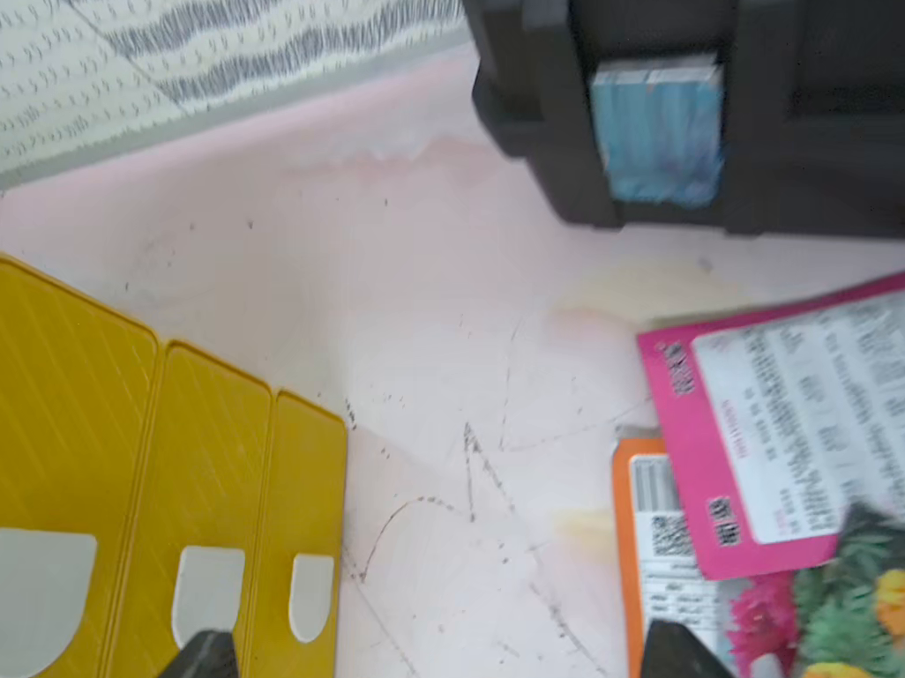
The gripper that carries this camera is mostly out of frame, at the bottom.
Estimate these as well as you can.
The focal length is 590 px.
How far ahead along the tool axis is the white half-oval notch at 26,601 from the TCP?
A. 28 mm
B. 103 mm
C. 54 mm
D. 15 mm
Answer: C
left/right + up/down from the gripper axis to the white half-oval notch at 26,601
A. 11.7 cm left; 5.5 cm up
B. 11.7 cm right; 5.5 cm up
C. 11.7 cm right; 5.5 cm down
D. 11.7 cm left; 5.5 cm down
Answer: D
